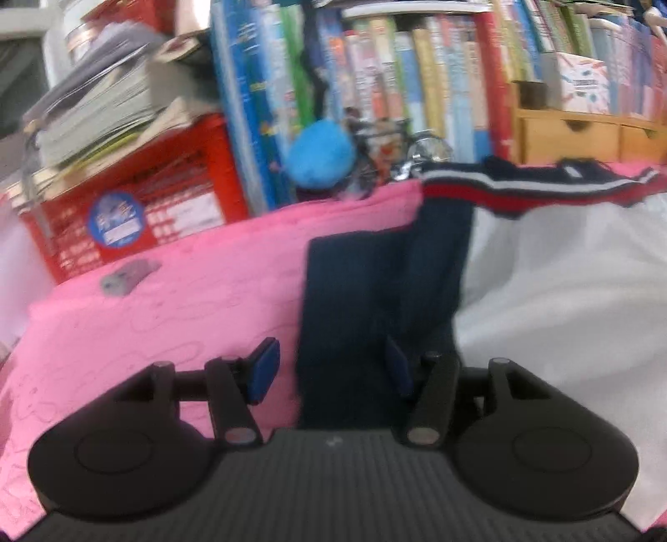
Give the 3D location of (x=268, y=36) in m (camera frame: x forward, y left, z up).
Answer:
(0.260, 0.071, 0.252)

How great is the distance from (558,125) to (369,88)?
0.891ft

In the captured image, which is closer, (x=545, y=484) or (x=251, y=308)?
(x=545, y=484)

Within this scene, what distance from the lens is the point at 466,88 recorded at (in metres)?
0.334

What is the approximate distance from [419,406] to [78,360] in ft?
0.941

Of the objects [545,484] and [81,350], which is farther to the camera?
[81,350]

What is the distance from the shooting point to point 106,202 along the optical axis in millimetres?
310

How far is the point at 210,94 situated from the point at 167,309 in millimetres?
230

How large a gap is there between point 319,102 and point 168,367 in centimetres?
31.3

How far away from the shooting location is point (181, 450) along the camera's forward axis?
2.02 inches

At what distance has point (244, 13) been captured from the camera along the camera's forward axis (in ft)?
0.774

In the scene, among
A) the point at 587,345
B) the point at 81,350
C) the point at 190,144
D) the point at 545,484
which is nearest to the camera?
the point at 545,484

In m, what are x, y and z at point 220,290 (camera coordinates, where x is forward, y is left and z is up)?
(0.250, 0.096, -0.016)

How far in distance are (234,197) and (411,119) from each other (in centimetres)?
24.0

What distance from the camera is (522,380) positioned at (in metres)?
0.074

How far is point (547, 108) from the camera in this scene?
0.322 meters

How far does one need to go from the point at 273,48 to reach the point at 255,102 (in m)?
0.066

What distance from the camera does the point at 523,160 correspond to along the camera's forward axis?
0.351 m

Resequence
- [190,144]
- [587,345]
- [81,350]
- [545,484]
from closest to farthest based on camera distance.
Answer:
[545,484] < [587,345] < [81,350] < [190,144]

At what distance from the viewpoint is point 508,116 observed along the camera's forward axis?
1.074ft

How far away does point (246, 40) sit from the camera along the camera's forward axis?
25.5cm

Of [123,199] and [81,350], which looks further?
[123,199]

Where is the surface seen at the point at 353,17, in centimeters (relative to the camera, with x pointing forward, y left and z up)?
(27.3, -2.2, 29.3)
